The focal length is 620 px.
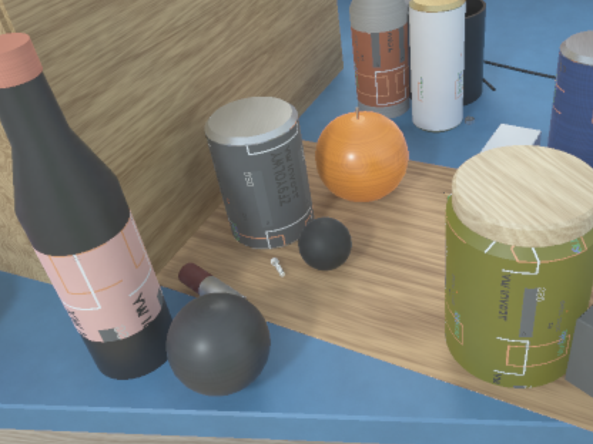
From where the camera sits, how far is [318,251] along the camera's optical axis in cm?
47.1

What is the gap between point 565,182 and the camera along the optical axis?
1.078 feet

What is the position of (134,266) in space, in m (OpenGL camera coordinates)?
(-0.102, -0.028, -0.400)

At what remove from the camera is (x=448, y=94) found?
61.2cm

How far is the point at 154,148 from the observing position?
1.626 ft

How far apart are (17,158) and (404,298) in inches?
10.76

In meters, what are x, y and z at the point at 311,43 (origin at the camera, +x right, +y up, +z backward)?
(0.017, 0.204, -0.707)

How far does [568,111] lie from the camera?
19.69 inches

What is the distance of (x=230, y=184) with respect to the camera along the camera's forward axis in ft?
1.616

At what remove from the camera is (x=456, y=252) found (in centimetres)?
34.6

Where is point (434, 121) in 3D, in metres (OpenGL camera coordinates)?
(0.142, 0.104, -0.631)

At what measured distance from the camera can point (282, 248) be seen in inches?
20.80

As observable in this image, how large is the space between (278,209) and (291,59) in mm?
237

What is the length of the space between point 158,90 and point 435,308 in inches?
10.57

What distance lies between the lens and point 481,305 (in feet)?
1.142
